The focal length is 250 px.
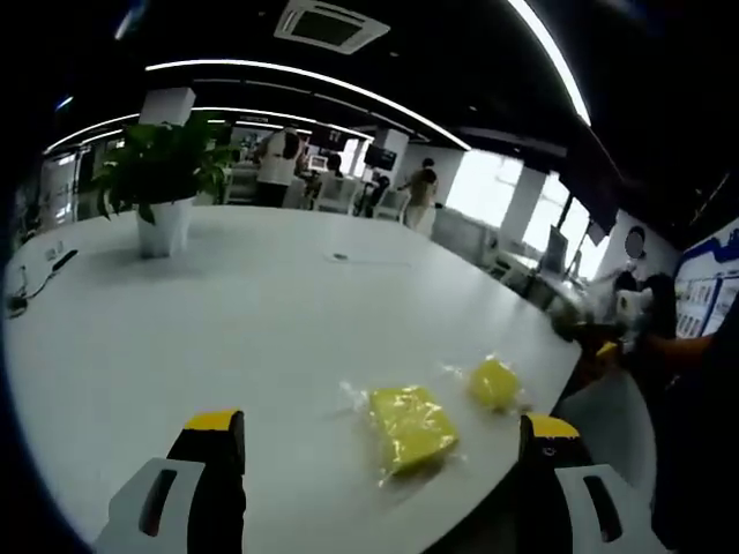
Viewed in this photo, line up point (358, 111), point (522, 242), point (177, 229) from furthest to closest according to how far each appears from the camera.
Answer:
point (358, 111)
point (522, 242)
point (177, 229)

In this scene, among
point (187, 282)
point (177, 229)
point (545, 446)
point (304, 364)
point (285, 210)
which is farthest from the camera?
point (285, 210)

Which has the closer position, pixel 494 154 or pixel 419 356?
pixel 419 356

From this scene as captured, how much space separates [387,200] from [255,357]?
10.695ft

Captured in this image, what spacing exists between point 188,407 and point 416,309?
1.444 ft

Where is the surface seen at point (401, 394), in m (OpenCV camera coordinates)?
(0.021, 0.097, 0.246)

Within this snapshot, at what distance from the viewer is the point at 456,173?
16.806ft

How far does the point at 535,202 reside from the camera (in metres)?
3.88

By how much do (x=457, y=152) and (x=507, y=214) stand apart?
82.31 inches

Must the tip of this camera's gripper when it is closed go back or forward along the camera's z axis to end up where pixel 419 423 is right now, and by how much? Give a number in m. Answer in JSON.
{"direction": "forward", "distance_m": 0.092}

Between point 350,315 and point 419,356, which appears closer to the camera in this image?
point 419,356

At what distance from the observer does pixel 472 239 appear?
5.396 feet

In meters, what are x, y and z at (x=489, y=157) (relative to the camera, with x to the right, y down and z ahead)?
(2.423, -3.269, 4.446)

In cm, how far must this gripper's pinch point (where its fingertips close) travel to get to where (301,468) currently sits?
13.0

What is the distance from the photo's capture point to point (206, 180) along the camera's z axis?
37.9cm

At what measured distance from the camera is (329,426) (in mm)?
224

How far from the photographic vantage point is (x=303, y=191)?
274.0cm

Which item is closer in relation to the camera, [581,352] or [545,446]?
[545,446]

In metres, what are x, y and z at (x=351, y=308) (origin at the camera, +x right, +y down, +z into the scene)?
(-0.054, 0.012, 0.437)

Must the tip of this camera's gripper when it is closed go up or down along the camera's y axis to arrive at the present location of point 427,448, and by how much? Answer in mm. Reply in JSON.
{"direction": "down", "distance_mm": 82}

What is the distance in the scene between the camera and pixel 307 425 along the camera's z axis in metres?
0.22

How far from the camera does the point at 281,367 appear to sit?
27.1 centimetres

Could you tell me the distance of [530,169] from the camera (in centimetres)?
380.2

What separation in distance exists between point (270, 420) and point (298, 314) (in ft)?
0.64

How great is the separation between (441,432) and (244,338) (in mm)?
265

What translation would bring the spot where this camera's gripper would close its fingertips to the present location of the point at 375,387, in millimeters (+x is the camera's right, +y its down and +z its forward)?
(-5, 56, 169)

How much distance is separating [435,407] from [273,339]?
8.80 inches
